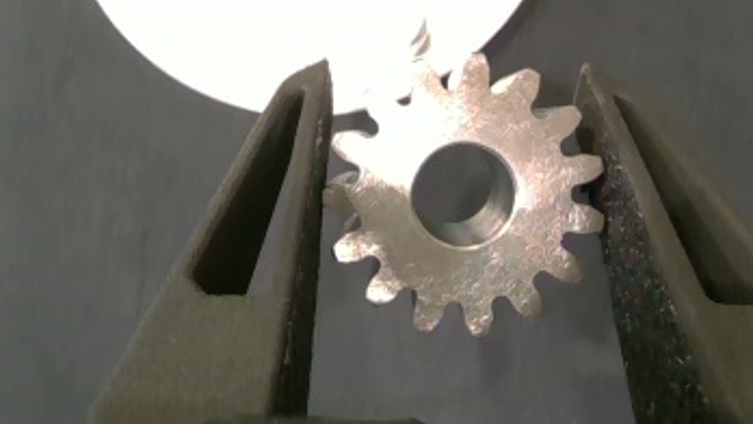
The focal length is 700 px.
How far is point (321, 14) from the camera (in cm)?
19.5
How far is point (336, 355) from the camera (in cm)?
20.0
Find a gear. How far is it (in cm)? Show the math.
Location: (477, 113)
Edge pixels: (370, 282), (571, 107)
Size in the image = sqrt((571 - 370)^2 + (282 - 107)^2) = 267 px
Physical size: about 3.9 cm
Distance = focal length * physical size / size in the image = 700 * 3.9 / 267 = 10.2 cm
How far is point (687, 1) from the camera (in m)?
0.20
